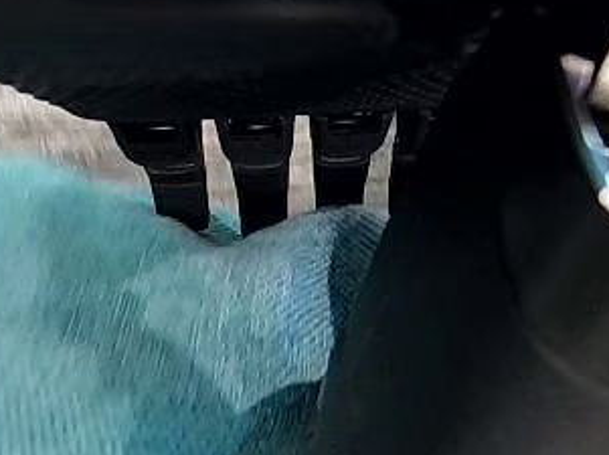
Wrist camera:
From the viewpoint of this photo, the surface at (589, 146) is 0.051m away.
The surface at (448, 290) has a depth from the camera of 0.064m.
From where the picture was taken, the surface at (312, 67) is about 0.075m away.
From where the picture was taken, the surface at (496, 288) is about 0.058m away.
